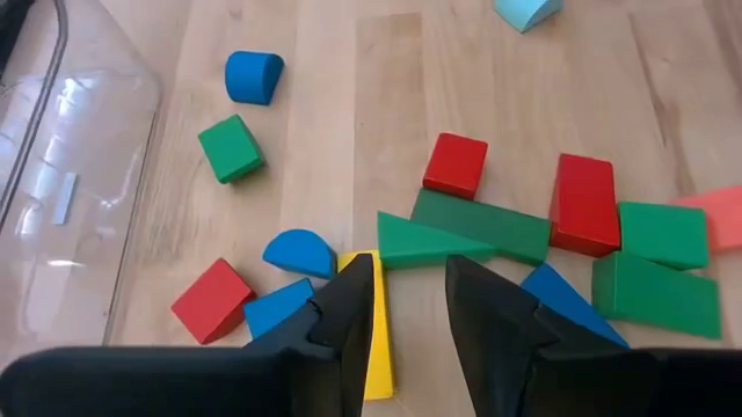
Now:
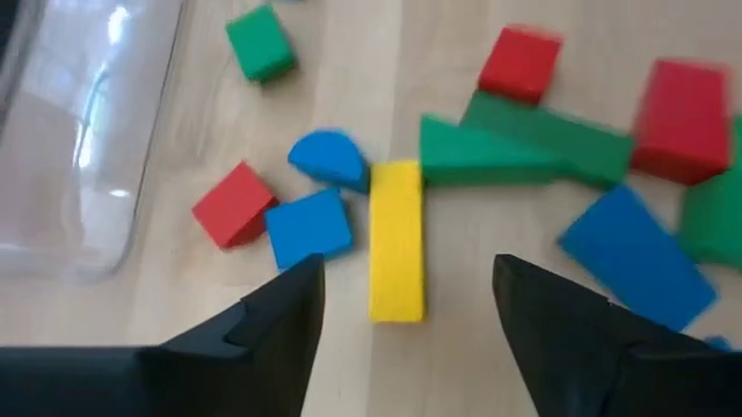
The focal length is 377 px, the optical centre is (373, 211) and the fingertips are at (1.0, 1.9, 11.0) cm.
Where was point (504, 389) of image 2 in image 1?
out of view
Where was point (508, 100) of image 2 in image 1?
[448, 196]
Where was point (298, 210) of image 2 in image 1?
[274, 300]
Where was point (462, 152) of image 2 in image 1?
[414, 243]
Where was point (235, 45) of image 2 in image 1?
[208, 152]
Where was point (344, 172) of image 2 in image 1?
[315, 265]
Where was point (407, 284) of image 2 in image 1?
[379, 364]
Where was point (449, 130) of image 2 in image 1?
[402, 224]
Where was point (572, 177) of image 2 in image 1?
[505, 258]
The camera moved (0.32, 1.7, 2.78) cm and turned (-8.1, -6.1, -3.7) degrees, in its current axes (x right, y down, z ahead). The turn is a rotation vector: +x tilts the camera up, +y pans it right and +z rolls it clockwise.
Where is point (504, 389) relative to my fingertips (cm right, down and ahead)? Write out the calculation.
Same point in image 1: out of view, so can't triangulate
Depth by eye ≈ 16.3 cm
Right of the camera = (x − centre x) × depth ÷ focal length = (504 − 373) × 16.3 ÷ 377 = 5.7 cm
Down from the camera = (y − centre y) × depth ÷ focal length = (389 − 211) × 16.3 ÷ 377 = 7.7 cm
From the fingertips = (right, down, depth) − fingertips = (5.7, 7.7, 16.3) − (1.0, 1.9, 11.0) = (4.7, 5.8, 5.3) cm
If I closed now, would that point be between the fingertips? no
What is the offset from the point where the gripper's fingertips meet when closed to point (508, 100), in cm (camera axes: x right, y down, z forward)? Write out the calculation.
Same point in image 1: (448, 196)
Lens distortion: small
With the camera's turn undone = (448, 196) rotated by (8.1, 6.1, 3.7) degrees = (495, 147)
Shift in y = 147 − 100 = 47 px
Pixels from centre = 147 − 211 = -64 px
Depth = (focal length × move down − pixels from centre × move ahead) ÷ shift = (377 × 1.7 − (-64) × 2.78) ÷ 47 = (640.9 − (-177.92)) ÷ 47 = 818.82 ÷ 47 = 17.4 cm
Right of the camera = (x − centre x) × depth ÷ focal length = (508 − 373) × 17.4 ÷ 377 = 6.2 cm
Down from the camera = (y − centre y) × depth ÷ focal length = (100 − 211) × 17.4 ÷ 377 = -5.1 cm
From the fingertips = (right, down, depth) − fingertips = (6.2, -5.1, 17.4) − (1.0, 1.9, 11.0) = (5.2, -7.0, 6.4) cm
If I closed now, would that point be between the fingertips? no
